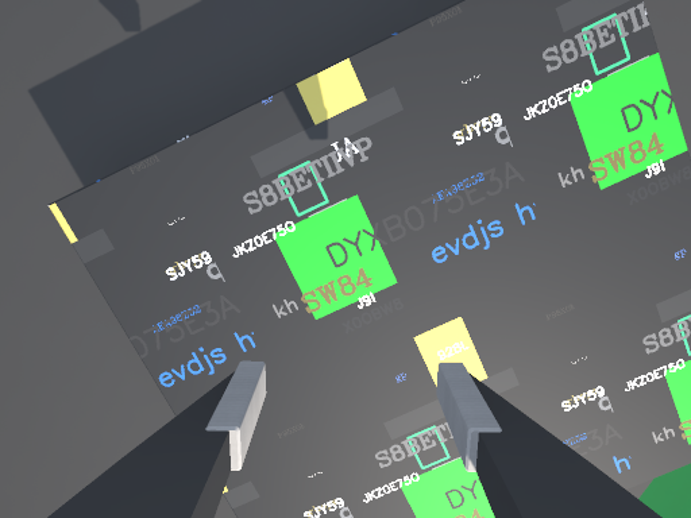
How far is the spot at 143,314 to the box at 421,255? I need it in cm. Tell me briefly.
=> Close to 11.0 cm.
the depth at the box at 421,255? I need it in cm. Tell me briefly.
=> I'd say 17.4 cm.
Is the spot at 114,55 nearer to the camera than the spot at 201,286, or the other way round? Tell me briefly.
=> I'd say the spot at 201,286.
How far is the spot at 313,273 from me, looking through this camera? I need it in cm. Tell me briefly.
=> I'd estimate 17.4 cm.
